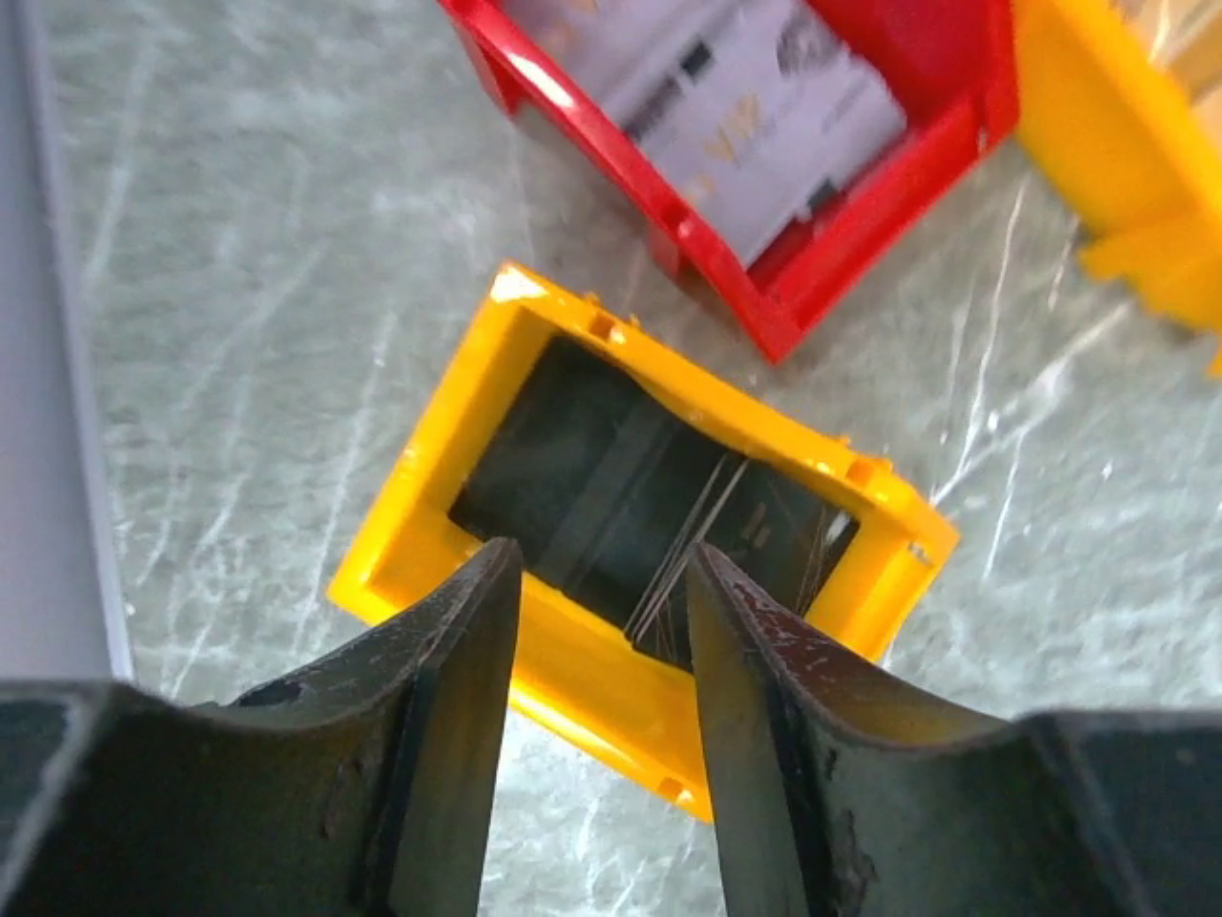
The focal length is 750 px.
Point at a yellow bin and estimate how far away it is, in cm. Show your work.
Pixel: (411, 507)
Opposite edges: (518, 709), (741, 393)
Size in the image = √((741 − 518)² + (709 − 393)²) = 387 px
Actual size ≈ 11.9 cm
Distance from the camera = focal length × actual size / size in the image = 750 × 11.9 / 387 = 23.1 cm
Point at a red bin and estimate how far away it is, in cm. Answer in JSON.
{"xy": [764, 316], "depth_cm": 24.7}
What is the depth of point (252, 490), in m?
0.313
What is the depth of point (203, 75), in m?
0.301
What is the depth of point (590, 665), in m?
0.269
